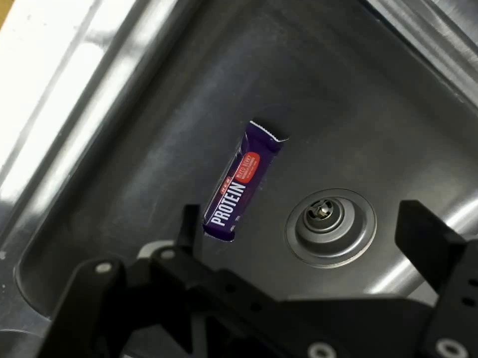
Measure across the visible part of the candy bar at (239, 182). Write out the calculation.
Physical size ≈ 14.2 cm
Opposite edges: (211, 236), (267, 130)
Size in pixels = sqrt((267 - 211)^2 + (236 - 130)^2) = 120 px
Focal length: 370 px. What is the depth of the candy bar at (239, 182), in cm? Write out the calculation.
Distance from the camera = focal length * physical size / size in pixels = 370 * 14.2 / 120 = 43.8 cm
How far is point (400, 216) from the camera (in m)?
0.159
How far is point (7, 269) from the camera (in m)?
0.285
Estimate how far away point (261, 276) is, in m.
0.480
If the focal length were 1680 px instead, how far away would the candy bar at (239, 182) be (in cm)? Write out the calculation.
Distance from the camera = focal length * physical size / size in pixels = 1680 * 14.2 / 120 = 198.8 cm
